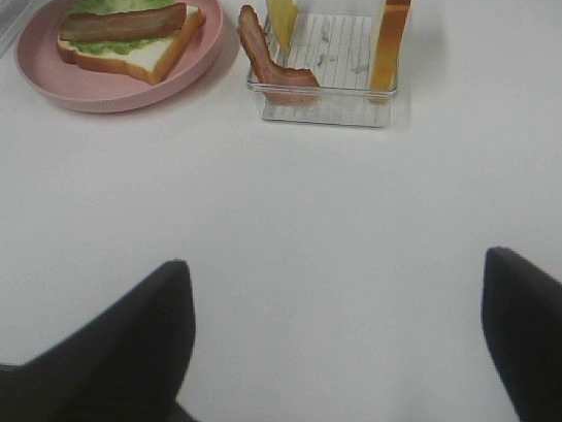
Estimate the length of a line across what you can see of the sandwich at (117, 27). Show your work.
Actual span ≈ 13.4 cm
Edges: (69, 9), (183, 52)
Span in pixels = sqrt((183 - 69)^2 + (52 - 9)^2) = 122 px
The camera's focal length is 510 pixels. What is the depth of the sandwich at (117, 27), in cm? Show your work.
Distance from the camera = focal length * actual span / span in pixels = 510 * 13.4 / 122 = 56.0 cm
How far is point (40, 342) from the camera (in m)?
0.355
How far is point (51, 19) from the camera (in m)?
0.553
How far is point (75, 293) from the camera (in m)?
0.377
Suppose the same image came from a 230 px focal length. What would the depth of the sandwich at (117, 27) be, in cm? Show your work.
Distance from the camera = focal length * actual span / span in pixels = 230 * 13.4 / 122 = 25.3 cm
